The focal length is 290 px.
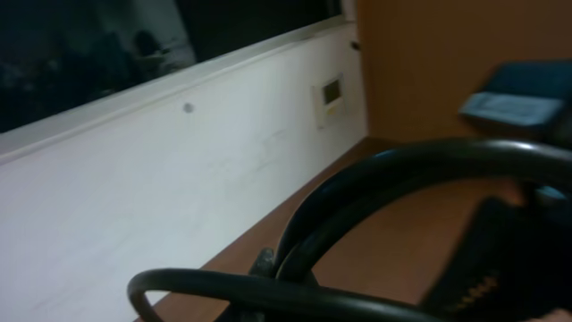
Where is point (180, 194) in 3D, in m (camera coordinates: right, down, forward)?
(-0.209, 0.065, 0.574)

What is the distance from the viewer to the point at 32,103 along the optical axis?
43.9cm

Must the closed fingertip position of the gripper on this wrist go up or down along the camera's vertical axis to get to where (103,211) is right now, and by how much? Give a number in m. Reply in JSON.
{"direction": "down", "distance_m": 0.050}

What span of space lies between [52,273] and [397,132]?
0.913m

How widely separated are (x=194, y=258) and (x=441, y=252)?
19.73 inches

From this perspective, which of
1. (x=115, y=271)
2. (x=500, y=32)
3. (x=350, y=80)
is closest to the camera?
(x=115, y=271)

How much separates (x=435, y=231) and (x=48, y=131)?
27.68 inches

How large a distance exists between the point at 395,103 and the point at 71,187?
832 millimetres

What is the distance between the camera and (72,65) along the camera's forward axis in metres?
0.464

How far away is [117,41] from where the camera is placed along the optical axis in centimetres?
49.9

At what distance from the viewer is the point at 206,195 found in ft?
2.027

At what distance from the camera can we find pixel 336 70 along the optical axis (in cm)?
82.5

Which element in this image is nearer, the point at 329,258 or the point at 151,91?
the point at 151,91

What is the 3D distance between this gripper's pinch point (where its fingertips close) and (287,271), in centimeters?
2.0

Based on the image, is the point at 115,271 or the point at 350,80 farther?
the point at 350,80

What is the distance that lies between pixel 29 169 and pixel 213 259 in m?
0.384

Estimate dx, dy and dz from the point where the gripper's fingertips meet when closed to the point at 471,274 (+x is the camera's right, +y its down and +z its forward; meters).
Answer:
(0.087, 0.019, 0.039)

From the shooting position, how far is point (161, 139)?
0.525 meters

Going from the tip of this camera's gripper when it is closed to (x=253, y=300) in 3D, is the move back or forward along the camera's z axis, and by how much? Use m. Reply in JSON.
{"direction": "back", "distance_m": 0.033}

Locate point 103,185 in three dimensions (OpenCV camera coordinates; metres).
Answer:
(-0.302, 0.040, 0.475)

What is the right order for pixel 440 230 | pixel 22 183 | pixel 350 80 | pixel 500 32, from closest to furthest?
pixel 22 183 → pixel 440 230 → pixel 500 32 → pixel 350 80

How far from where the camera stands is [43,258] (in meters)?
0.439

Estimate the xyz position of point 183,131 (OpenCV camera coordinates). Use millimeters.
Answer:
(-196, -56, 552)

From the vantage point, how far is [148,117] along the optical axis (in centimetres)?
50.2

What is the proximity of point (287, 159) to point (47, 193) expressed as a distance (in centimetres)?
49.4

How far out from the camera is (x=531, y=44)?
61.2cm

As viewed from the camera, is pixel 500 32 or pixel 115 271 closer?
pixel 115 271
